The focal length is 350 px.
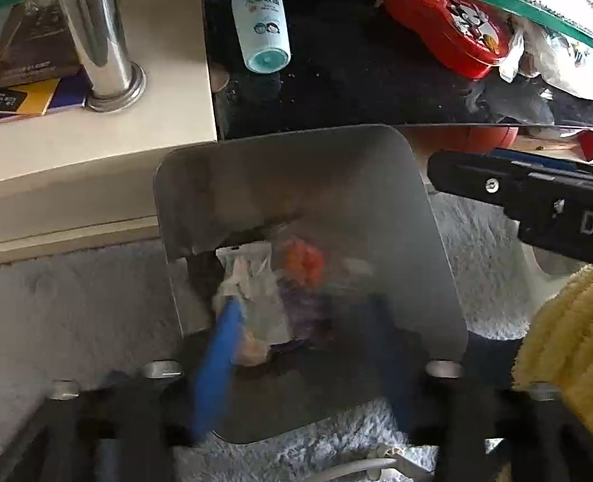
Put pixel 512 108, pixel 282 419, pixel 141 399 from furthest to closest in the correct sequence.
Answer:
pixel 512 108 > pixel 282 419 > pixel 141 399

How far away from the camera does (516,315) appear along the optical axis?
20.44 inches

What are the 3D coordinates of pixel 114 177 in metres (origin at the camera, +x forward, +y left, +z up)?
(0.240, 0.142, 0.048)

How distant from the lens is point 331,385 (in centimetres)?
20.5

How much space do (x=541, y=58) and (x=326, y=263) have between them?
0.390 m

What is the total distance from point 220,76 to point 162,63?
1.98 inches

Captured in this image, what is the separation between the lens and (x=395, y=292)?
23.0 cm

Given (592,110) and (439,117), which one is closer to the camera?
(439,117)

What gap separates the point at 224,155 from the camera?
0.226 meters

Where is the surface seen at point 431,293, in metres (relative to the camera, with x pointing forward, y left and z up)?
(0.234, -0.097, -0.039)

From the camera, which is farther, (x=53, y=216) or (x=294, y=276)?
(x=53, y=216)

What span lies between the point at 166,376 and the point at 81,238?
14.07 inches

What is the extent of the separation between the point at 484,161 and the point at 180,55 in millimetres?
245

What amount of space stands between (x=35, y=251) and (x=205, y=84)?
1.032ft

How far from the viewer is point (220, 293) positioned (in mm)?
205

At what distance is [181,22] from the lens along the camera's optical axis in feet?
0.830

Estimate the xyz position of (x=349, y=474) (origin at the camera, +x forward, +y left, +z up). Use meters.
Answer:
(0.396, -0.070, -0.325)

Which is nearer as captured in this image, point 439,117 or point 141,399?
point 141,399

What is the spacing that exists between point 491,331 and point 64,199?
2.015 feet

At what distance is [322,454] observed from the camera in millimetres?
401

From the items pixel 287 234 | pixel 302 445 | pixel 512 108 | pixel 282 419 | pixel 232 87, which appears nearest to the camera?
pixel 282 419

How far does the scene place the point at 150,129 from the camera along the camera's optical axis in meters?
0.224

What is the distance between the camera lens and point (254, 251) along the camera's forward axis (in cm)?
21.6
